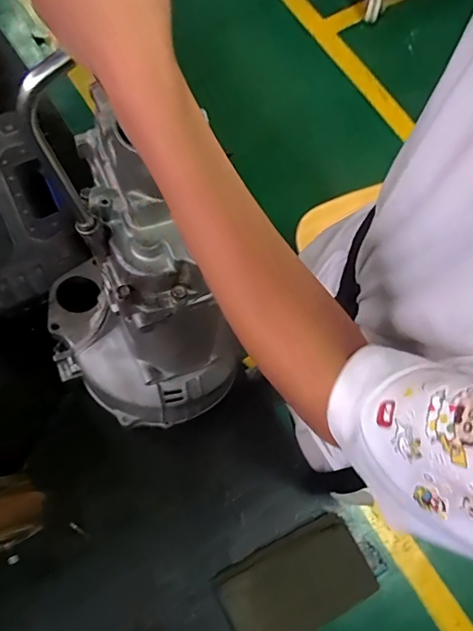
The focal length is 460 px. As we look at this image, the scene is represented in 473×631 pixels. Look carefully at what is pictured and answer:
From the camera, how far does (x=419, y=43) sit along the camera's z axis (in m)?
2.063

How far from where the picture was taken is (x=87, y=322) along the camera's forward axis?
2.226ft

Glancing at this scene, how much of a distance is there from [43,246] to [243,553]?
1.934 feet

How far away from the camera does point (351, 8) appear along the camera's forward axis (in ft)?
6.703

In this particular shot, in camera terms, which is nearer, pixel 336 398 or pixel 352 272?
pixel 336 398

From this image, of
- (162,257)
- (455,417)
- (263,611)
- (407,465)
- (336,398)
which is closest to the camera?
(455,417)

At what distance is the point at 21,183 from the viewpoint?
2.703 feet

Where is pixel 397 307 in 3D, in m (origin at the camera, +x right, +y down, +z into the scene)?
(0.120, -0.003, 0.346)

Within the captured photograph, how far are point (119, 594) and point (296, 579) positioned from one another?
28.1cm

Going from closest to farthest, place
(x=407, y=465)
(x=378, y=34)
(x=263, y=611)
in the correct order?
(x=407, y=465) < (x=263, y=611) < (x=378, y=34)

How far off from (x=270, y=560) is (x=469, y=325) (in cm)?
52.6

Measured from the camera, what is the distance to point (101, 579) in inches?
26.20

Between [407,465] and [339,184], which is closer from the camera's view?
[407,465]

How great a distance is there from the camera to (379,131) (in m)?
2.154

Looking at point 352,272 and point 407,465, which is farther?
point 352,272

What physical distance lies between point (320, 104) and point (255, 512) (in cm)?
191.1

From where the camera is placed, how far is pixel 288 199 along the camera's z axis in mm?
2126

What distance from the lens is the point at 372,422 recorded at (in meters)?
0.255

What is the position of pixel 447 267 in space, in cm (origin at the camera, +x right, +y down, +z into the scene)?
(12.7, -2.6, 28.3)

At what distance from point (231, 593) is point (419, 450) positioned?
53.4 cm

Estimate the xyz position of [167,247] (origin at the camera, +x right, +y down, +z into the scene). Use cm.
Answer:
(-6.3, -5.8, 43.0)

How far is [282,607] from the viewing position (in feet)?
1.967

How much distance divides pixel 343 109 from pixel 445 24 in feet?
1.542
